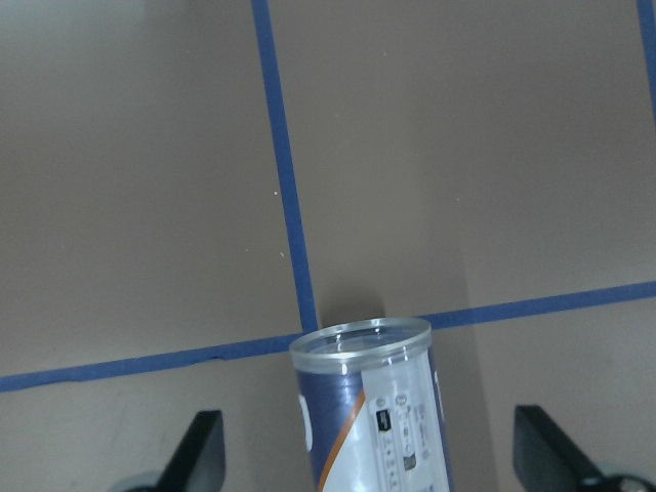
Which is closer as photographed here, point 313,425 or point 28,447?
point 313,425

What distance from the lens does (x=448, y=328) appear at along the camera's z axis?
0.295m

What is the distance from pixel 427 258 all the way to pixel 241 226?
11.7 centimetres

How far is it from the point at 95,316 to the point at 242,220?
108mm

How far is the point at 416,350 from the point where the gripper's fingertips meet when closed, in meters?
0.075

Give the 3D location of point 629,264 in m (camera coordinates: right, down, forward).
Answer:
(0.187, 0.011, 0.296)

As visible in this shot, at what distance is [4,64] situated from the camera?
0.292 metres

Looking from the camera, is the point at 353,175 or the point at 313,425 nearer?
the point at 313,425

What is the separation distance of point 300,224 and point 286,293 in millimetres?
43

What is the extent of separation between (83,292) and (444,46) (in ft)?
0.884

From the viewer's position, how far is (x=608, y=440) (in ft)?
0.970

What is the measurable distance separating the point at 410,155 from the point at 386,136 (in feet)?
0.061

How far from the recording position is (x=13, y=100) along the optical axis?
29.2 cm

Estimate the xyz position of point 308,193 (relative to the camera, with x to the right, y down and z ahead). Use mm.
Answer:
(-13, -34, 294)

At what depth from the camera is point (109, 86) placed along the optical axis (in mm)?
292

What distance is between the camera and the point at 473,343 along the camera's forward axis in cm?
29.5

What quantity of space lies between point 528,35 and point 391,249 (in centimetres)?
15.8

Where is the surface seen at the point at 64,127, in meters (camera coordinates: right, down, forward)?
(-0.163, -0.074, 0.292)

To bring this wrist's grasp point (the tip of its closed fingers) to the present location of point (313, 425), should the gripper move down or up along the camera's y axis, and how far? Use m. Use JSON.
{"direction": "down", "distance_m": 0.031}

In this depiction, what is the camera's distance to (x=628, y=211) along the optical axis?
29.6cm

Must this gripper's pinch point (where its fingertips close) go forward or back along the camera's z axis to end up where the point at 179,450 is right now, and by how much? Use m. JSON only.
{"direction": "back", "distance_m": 0.040}

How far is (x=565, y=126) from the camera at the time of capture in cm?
29.5

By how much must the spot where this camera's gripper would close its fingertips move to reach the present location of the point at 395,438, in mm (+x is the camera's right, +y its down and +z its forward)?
(19, 32, 63)

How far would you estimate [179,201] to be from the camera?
293 millimetres
